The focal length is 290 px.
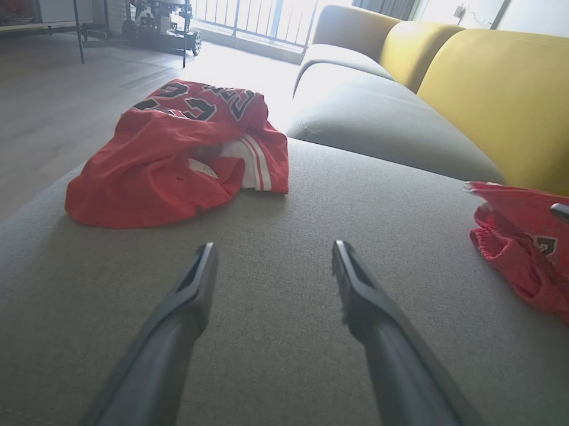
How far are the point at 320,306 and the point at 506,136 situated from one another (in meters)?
0.86

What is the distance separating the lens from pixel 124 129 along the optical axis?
29.9 cm

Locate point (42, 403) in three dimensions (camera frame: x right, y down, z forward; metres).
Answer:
(-0.136, 0.108, 0.153)

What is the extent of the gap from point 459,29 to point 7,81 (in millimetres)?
2194

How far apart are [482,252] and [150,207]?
330mm

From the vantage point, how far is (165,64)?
2.00m

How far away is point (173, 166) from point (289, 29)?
346.0 centimetres

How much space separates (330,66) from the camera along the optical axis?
1.32 m

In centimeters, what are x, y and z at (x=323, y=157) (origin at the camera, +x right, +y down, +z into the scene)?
(5.9, -8.4, 44.0)

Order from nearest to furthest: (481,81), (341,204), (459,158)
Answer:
(341,204) → (459,158) → (481,81)

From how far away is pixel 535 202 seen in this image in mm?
276

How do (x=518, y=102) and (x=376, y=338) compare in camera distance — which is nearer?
(x=376, y=338)

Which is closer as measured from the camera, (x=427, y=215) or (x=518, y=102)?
(x=427, y=215)

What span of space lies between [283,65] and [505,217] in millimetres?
2979

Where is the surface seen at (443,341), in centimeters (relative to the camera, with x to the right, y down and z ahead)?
(12.1, 9.9, 22.7)

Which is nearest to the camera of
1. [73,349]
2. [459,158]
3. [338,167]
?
[73,349]

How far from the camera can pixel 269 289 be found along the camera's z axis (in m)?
0.23

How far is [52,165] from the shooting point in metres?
0.88

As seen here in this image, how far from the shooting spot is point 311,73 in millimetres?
1198

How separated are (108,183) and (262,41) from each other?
11.311ft

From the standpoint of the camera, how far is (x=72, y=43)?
1947 millimetres

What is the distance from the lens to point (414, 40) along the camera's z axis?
1630 mm

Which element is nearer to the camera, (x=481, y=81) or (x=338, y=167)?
(x=338, y=167)
